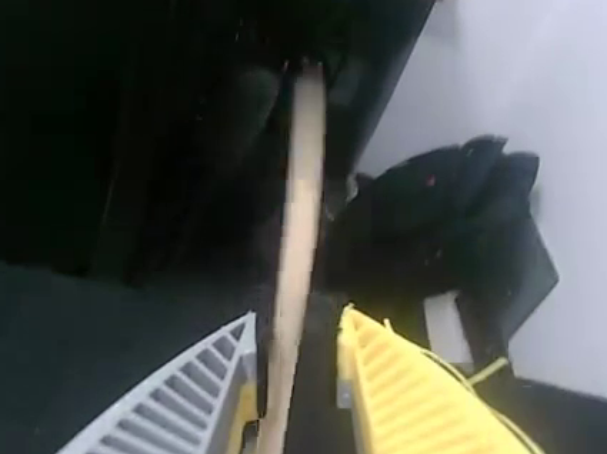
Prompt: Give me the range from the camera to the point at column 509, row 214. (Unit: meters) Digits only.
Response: 0.763

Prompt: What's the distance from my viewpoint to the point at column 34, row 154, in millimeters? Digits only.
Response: 611

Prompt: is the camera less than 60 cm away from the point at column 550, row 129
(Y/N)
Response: N

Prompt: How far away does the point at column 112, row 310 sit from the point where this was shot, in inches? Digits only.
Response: 17.2

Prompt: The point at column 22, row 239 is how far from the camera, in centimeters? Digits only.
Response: 68.3

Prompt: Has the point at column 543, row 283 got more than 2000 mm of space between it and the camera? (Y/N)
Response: N

